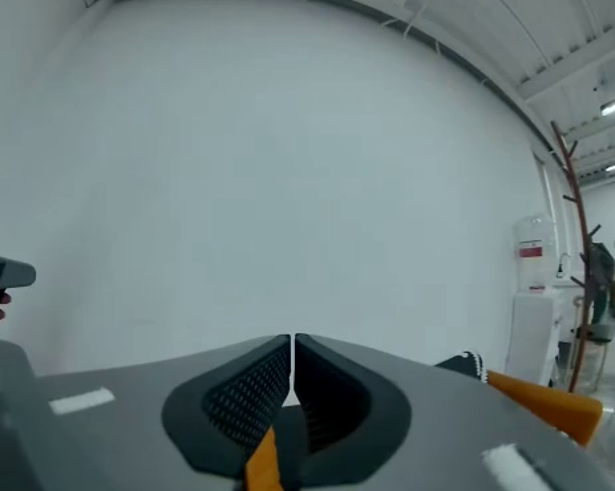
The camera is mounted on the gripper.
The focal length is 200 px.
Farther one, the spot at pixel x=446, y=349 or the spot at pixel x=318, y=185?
the spot at pixel x=446, y=349

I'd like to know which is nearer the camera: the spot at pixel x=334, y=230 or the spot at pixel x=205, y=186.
the spot at pixel x=205, y=186

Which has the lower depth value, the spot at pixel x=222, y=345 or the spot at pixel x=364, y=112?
the spot at pixel x=222, y=345

